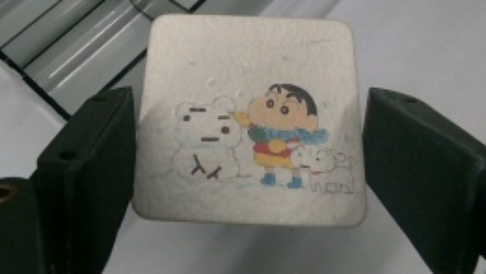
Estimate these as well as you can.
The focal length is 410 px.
- depth from camera for the square cartoon card
Report lengths in centimetres.
= 9
- Edge to edge, how wide is the square cartoon card? Report lengths in centimetres.
= 5
